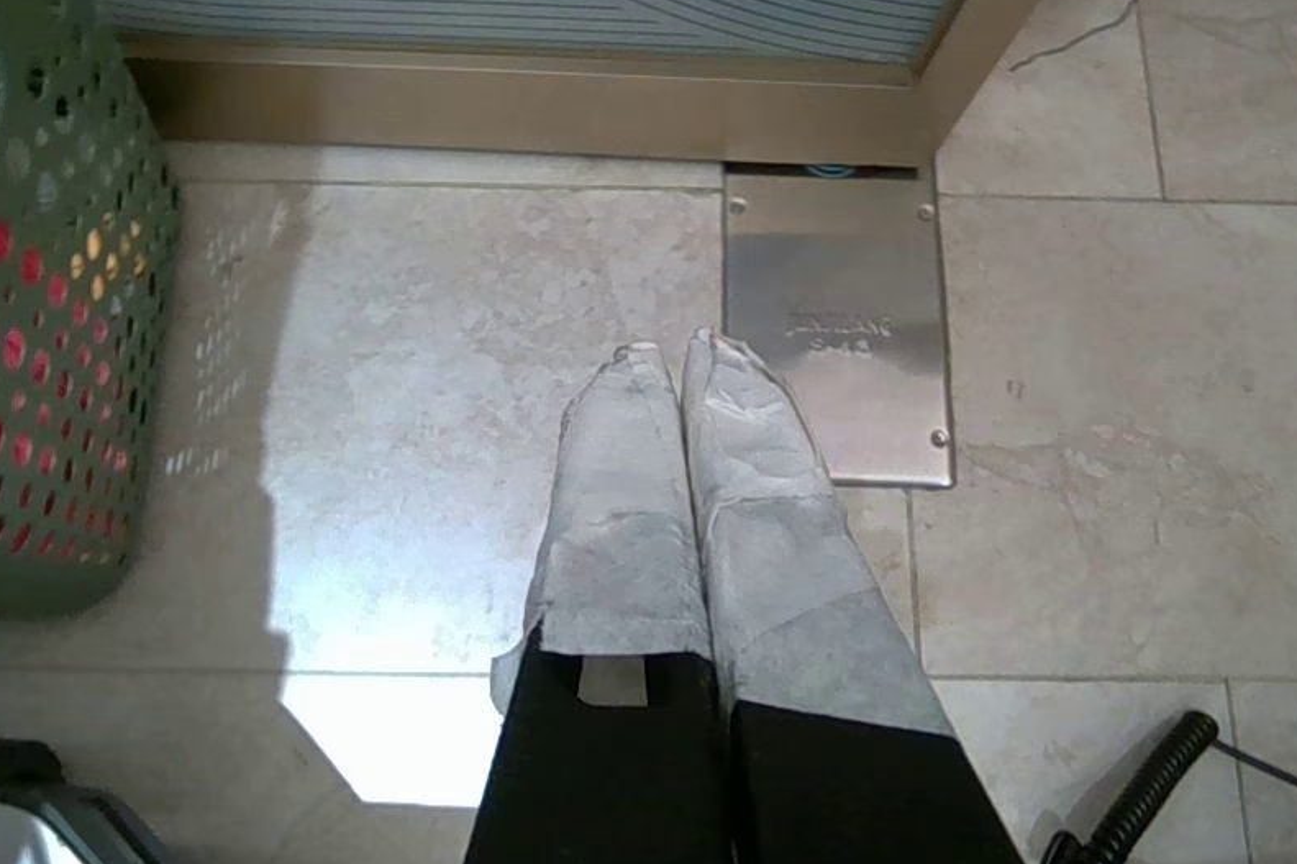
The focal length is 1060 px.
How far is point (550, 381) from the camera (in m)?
0.701
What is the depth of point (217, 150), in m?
0.730
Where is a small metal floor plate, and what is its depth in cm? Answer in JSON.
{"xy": [841, 315], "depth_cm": 71.1}
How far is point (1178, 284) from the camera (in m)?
0.724
